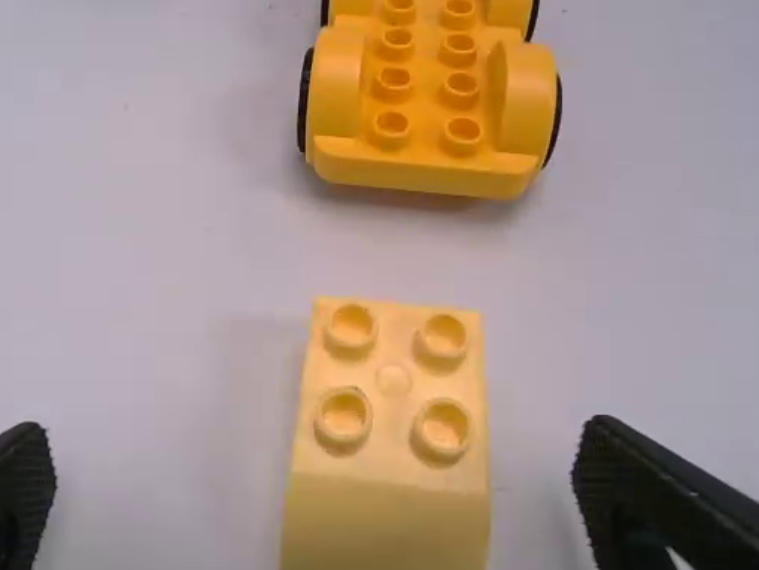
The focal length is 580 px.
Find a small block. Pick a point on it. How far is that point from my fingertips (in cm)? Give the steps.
Where the fingertips would meet: pixel (315, 452), depth ≈ 9.5 cm
Small block: pixel (391, 473), depth ≈ 9.3 cm
Forward = object depth - fingertip depth = 9.3 - 9.5 = -0.2 cm
Right of the fingertips ≈ 1.2 cm
Down from the fingertips ≈ 0.3 cm
Distance = √(forward² + right² + down²) = √((-0.2)² + 1.2² + 0.3²) = 1.3 cm
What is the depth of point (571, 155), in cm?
16.1
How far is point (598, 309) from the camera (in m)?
0.133
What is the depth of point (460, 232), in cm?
14.6
